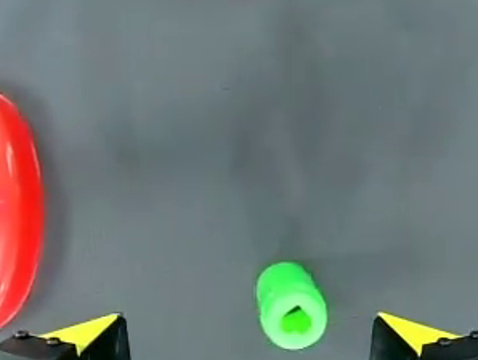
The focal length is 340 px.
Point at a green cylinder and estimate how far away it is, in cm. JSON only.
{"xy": [292, 307], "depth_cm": 11.9}
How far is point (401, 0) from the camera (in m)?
0.170
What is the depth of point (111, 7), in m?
0.173
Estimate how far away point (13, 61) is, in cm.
17.3
